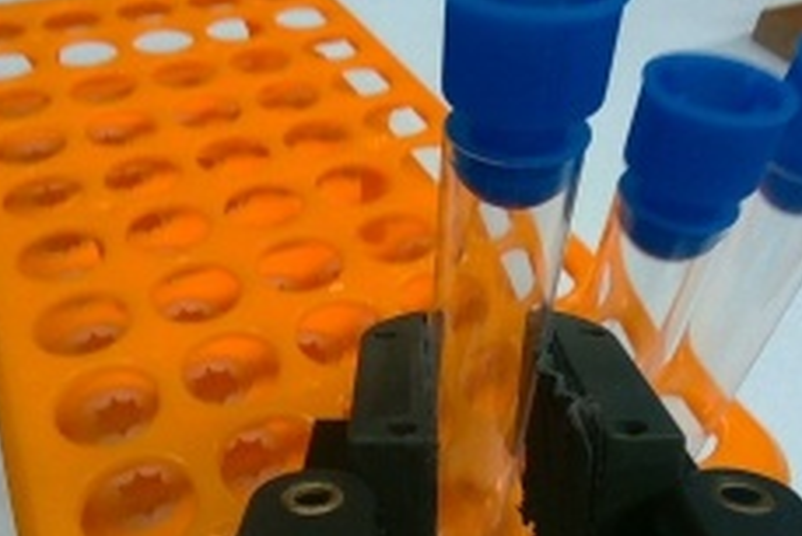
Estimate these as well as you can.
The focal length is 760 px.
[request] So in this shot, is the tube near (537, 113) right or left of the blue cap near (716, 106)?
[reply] left
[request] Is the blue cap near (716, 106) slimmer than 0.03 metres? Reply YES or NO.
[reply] YES
